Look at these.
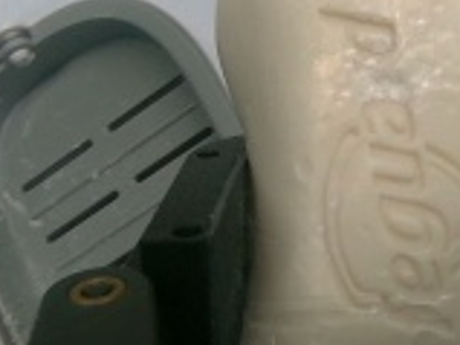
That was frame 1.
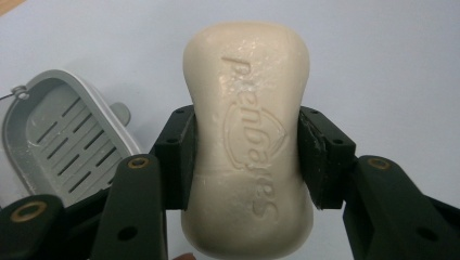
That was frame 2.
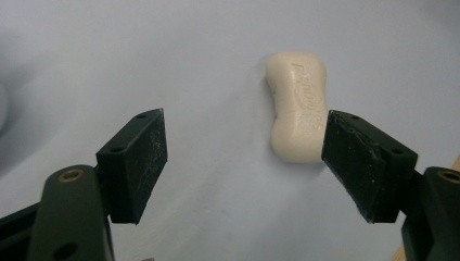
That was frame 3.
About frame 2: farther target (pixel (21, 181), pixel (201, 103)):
Pixel (21, 181)
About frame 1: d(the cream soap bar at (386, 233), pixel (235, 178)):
24 millimetres
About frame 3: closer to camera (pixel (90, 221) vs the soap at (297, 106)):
Pixel (90, 221)
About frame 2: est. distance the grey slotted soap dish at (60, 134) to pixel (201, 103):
148 millimetres
